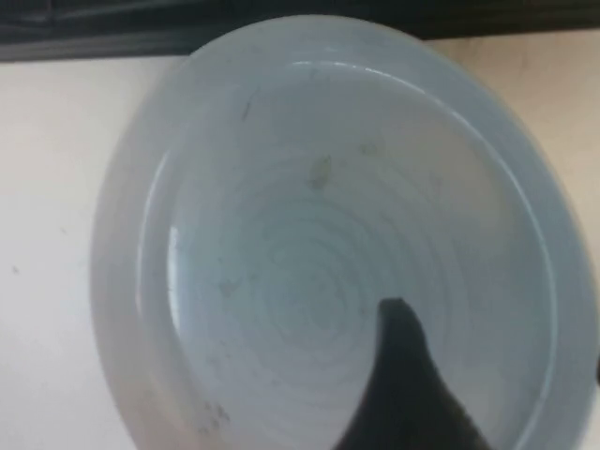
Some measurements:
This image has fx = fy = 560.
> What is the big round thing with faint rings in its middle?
A pale plate or shallow dish
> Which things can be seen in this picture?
A pale round dish on a light surface, a dark blurry shape at the bottom, and a black strip along the top.
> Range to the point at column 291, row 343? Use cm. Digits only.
22.3
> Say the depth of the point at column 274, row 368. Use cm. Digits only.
22.9
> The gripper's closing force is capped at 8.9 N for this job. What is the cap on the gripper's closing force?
8.9 N
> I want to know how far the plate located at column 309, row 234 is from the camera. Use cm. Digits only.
21.5
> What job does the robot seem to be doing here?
It may be reaching toward a round dish, though the exact task isn't clear from this photo.
